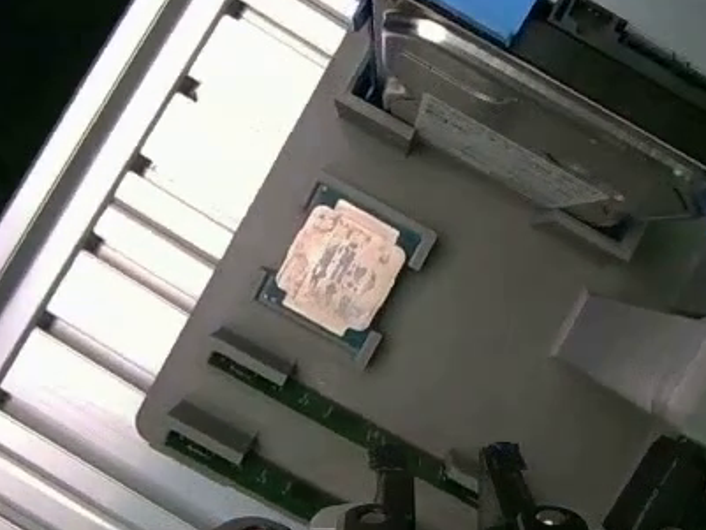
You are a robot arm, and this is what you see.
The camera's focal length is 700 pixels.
Roughly how far is the hard drive at <580, 103> from the ram at <308, 418> in the actual scene?
A: 169 mm B: 249 mm C: 115 mm D: 366 mm
Answer:
A
Roughly how far is the spot at pixel <365, 231> from the spot at pixel <669, 349> in the actual scene?
A: 71 mm B: 137 mm C: 37 mm D: 263 mm
Answer:
B
Roughly how far is the spot at pixel <639, 39> from the spot at pixel <425, 62> in the actual scene?
A: 200 mm B: 101 mm C: 25 mm D: 51 mm
Answer:
D
Roughly how far is the spot at pixel <39, 294> from the spot at pixel <648, 106> in the actual scene?
A: 264 mm B: 56 mm C: 122 mm
Answer:
A
Please report the distance between the lens and the spot at pixel <39, 294>.
A: 176 mm B: 310 mm C: 100 mm
Answer:
B
